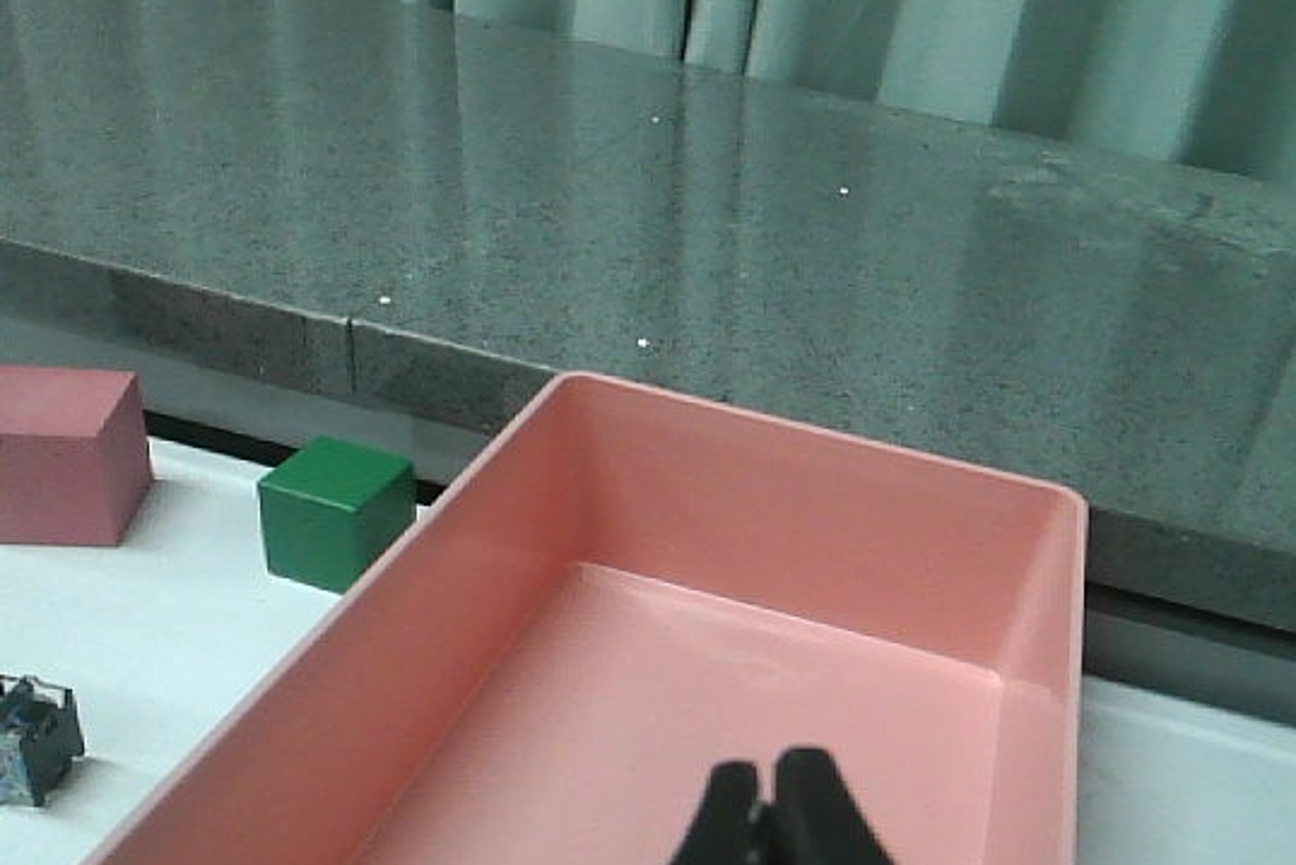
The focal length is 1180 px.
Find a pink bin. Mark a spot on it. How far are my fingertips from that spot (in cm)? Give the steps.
Where the fingertips would meet: pixel (793, 847), depth ~ 11.7 cm
Pink bin: pixel (666, 584), depth ~ 57.5 cm
Ahead = object depth - fingertip depth = 57.5 - 11.7 = 45.8 cm
Right of the fingertips ~ -5.0 cm
Down from the fingertips ~ -0.1 cm
Distance = sqrt(ahead**2 + right**2 + down**2) = sqrt(45.8**2 + (-5.0)**2 + (-0.1)**2) = 46.1 cm
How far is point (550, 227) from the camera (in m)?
0.699
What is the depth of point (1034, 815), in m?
0.393
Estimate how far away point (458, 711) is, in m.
0.479
